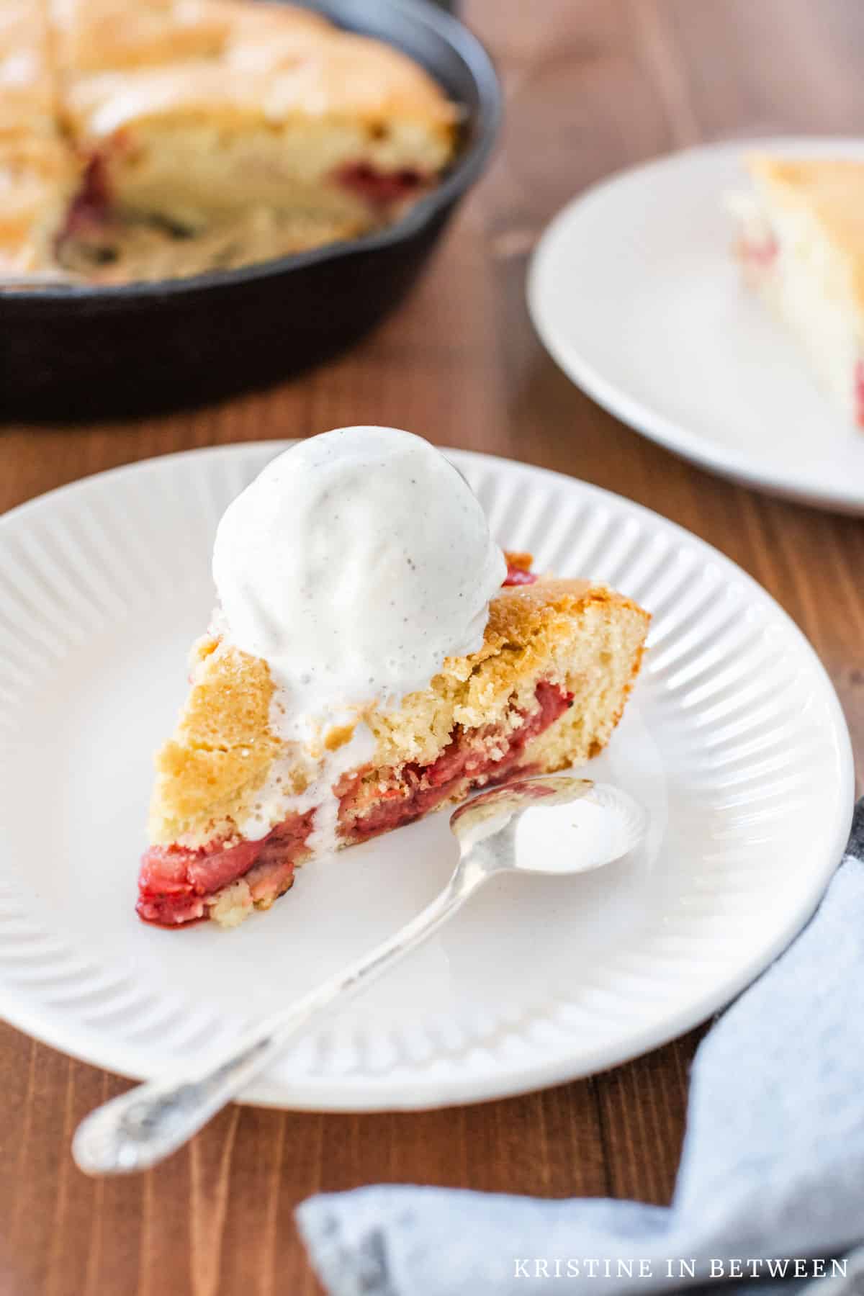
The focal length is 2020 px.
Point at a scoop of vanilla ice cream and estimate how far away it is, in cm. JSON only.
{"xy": [355, 568], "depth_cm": 44.8}
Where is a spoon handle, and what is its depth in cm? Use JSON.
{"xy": [225, 1076], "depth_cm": 38.3}
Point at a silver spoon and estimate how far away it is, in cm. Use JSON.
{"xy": [484, 853], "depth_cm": 44.9}
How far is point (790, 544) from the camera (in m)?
0.595
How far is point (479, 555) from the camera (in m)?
0.462
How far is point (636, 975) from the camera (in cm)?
42.8
